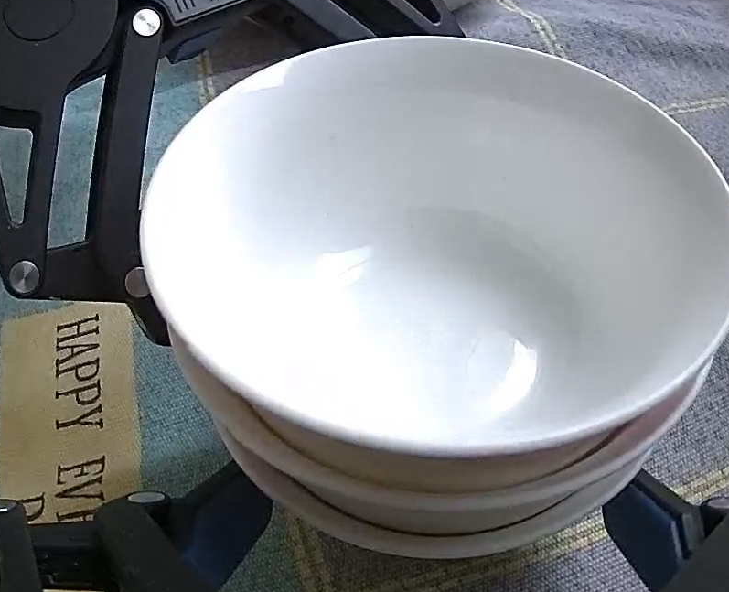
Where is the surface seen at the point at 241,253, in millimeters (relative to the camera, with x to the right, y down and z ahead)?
(-24, -8, 132)

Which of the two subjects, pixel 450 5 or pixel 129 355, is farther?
pixel 450 5

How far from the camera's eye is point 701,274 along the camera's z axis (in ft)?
0.368

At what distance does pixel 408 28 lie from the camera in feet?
0.646

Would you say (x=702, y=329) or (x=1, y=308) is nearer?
(x=702, y=329)

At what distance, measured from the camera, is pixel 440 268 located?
0.501 feet

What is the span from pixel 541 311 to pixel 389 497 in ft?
0.214

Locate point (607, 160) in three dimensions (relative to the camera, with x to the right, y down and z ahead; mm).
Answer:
(53, -30, 140)

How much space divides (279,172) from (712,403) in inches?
5.74

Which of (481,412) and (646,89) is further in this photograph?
(646,89)

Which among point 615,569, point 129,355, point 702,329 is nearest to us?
point 702,329

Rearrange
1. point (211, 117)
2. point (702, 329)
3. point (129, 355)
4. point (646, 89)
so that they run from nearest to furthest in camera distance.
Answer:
point (702, 329)
point (211, 117)
point (129, 355)
point (646, 89)

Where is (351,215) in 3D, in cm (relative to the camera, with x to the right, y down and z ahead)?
(-0.3, -1.8, 15.2)

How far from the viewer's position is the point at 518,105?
0.487 feet

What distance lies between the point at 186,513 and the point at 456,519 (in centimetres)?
4.5

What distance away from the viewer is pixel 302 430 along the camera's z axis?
0.093 metres

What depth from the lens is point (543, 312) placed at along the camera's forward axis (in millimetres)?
143

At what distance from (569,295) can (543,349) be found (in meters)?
0.014

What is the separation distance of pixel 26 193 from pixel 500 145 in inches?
4.39

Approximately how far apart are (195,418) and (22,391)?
0.224ft

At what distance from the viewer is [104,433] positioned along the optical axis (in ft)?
0.659

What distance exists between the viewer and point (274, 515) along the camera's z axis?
180 millimetres

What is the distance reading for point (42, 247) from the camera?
14.6 centimetres
